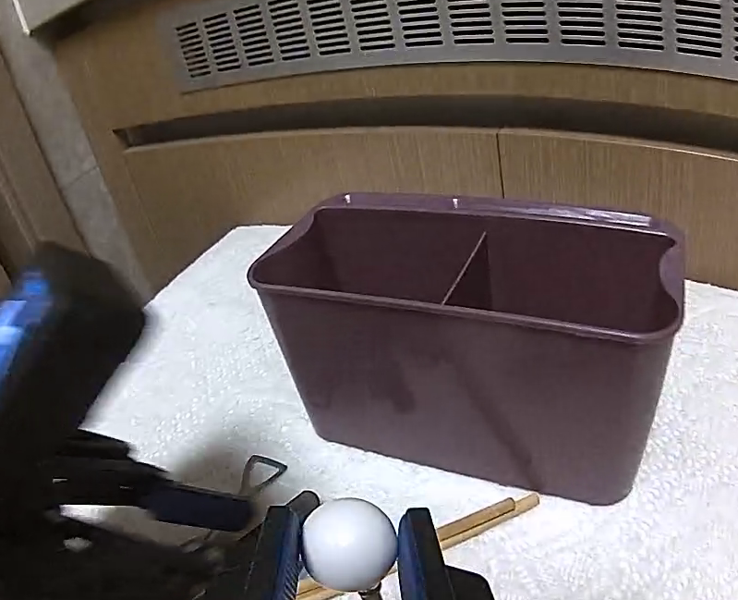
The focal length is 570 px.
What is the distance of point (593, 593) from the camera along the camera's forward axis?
0.204 meters

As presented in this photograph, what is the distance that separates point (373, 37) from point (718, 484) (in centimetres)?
36.4

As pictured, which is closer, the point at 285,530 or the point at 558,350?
the point at 285,530

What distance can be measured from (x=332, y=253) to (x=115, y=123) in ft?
1.400

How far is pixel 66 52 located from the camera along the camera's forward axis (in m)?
0.553

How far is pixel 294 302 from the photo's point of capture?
248 mm

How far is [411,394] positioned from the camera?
0.820 ft

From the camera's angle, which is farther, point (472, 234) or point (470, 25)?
point (470, 25)

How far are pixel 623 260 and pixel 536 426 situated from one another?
0.087m

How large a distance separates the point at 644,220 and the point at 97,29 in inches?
21.93

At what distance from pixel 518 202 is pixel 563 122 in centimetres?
14.2

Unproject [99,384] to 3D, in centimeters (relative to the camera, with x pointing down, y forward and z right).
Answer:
(2.0, 13.1, -6.8)

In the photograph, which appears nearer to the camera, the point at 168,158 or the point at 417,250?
the point at 417,250

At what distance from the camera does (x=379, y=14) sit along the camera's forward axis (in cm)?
37.7

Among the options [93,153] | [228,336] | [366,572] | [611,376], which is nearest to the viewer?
[366,572]

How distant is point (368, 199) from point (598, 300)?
131mm

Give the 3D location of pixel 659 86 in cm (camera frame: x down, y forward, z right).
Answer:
(-14.0, 31.0, 18.2)

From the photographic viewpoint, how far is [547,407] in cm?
21.8

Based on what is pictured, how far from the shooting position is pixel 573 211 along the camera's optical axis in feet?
0.836

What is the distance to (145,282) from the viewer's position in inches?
29.17

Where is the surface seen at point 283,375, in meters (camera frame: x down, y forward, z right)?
(0.048, 0.362, -0.055)

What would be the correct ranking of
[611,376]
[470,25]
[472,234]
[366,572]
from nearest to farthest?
[366,572] < [611,376] < [472,234] < [470,25]

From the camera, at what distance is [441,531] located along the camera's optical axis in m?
0.247
